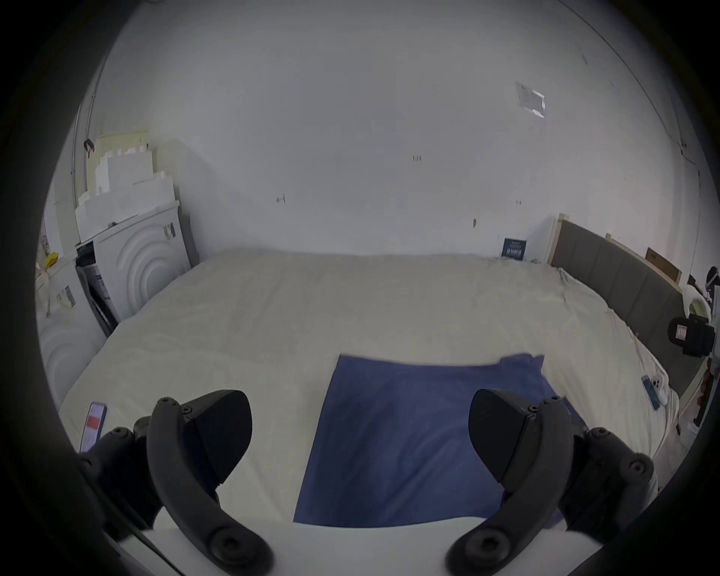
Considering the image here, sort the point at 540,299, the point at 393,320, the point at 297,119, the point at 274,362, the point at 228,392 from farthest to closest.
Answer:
the point at 297,119 → the point at 540,299 → the point at 393,320 → the point at 274,362 → the point at 228,392

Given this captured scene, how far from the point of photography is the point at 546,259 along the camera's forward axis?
1.016 m

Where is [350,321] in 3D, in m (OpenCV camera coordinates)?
(-0.027, 0.087, 0.552)

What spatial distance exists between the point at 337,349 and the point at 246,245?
0.913m

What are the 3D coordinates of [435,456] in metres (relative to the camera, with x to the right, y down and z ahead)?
(0.119, 0.265, 0.254)

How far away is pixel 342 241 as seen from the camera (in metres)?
1.049

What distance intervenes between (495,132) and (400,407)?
1.225 meters

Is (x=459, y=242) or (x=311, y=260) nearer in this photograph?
(x=311, y=260)

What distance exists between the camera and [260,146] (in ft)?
2.632

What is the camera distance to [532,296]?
0.659 metres

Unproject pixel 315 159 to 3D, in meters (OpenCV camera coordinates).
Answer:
(-0.206, -0.594, 0.851)

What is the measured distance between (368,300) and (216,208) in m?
0.996

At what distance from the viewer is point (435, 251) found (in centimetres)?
106.5

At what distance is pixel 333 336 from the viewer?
1.645 ft

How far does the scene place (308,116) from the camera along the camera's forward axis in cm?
74.2

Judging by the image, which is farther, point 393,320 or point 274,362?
point 393,320

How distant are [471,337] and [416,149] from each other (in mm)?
829

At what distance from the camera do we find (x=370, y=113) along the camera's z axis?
739 millimetres

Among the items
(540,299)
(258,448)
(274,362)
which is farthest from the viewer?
(540,299)

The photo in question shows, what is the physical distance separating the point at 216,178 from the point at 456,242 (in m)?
1.331

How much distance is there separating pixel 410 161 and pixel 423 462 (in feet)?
3.455

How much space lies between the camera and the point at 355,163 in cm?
86.1
